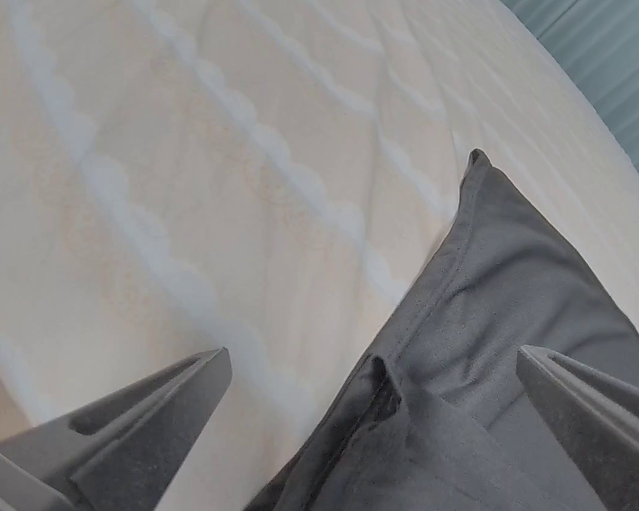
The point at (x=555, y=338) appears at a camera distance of 20 cm.
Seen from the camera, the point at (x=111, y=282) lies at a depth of 11 cm.
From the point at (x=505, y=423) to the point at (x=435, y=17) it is 50 cm.
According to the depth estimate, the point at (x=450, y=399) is 15 cm from the camera.
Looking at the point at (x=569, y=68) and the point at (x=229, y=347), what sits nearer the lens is the point at (x=229, y=347).
